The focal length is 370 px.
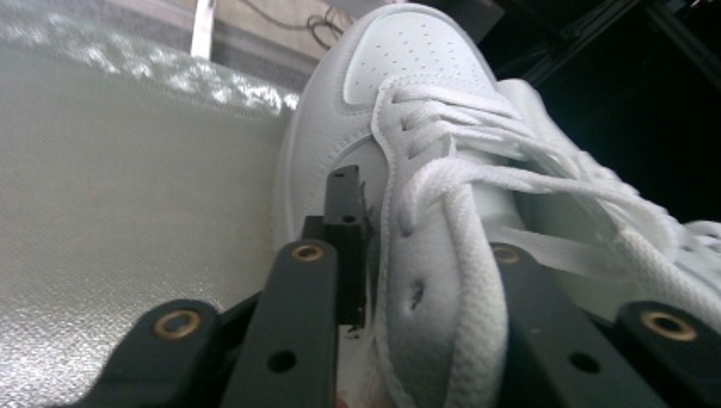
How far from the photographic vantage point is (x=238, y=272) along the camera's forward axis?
160 mm

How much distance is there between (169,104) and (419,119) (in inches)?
5.35

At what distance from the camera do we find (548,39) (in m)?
1.131

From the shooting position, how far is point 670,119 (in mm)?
1064

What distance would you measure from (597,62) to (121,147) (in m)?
1.294

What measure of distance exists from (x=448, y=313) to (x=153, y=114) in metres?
0.171

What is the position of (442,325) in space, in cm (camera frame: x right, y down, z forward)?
(1.4, 2.1, 6.4)

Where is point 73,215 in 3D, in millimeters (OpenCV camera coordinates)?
(-107, 4, 137)

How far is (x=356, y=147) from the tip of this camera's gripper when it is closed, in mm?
32

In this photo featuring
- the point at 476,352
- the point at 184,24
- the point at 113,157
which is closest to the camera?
the point at 476,352

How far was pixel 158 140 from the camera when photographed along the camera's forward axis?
0.171 metres

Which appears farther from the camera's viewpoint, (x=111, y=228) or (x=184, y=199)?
(x=184, y=199)

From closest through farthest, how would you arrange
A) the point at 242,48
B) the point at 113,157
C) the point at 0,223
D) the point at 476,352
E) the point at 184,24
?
the point at 476,352 → the point at 0,223 → the point at 113,157 → the point at 184,24 → the point at 242,48

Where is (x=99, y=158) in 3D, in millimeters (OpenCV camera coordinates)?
(-109, -19, 153)

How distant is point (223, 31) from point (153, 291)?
163.7 centimetres

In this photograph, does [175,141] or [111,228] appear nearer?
[111,228]

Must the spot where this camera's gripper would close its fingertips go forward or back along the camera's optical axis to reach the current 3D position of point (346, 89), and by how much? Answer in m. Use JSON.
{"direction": "forward", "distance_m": 0.037}

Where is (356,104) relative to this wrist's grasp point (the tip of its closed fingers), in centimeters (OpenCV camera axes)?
(-1.1, -4.6, 2.8)

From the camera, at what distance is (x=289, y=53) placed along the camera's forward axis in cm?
169.8

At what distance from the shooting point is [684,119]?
1.044 m

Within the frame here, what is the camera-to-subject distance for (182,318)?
61 millimetres

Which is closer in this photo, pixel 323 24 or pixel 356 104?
pixel 356 104

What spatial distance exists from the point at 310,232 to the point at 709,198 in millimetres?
1375

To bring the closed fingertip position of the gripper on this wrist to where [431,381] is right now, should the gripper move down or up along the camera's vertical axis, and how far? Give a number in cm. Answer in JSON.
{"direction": "down", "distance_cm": 2.4}

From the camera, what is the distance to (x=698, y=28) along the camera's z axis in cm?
99.9

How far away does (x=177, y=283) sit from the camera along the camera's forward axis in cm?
14.5

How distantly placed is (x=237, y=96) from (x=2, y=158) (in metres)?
0.105
